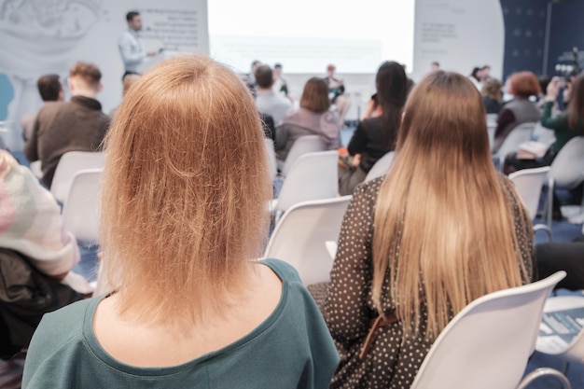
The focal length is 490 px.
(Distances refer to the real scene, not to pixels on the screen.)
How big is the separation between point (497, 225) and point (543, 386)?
1246mm

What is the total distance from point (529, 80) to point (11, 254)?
4811 millimetres

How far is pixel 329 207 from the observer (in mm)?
1808

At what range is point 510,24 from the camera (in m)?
12.2

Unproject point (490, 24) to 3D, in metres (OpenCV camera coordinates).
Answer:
(4.71, -4.04, 11.62)

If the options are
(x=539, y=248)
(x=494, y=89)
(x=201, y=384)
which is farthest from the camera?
(x=494, y=89)

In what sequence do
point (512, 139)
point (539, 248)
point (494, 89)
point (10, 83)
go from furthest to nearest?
point (10, 83), point (494, 89), point (512, 139), point (539, 248)

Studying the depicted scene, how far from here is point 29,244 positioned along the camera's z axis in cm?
147

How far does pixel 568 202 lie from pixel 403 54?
625 cm

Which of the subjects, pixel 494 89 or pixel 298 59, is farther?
pixel 298 59

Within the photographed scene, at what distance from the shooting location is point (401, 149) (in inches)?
55.3

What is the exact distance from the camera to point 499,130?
5.09 metres

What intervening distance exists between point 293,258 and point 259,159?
1.15 m

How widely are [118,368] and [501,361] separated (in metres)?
0.90

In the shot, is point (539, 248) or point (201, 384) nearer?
point (201, 384)

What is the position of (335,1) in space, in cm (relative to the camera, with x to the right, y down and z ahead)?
(83, -371, 938)

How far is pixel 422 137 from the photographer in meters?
1.35

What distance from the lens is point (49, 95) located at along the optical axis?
417 cm

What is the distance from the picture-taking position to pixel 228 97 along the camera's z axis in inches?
28.5

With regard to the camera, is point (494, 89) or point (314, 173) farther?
point (494, 89)

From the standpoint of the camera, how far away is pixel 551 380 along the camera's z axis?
217 centimetres

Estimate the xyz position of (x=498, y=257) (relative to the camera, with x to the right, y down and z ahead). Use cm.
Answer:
(55, 17, 129)

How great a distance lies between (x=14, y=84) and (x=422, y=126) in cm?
758
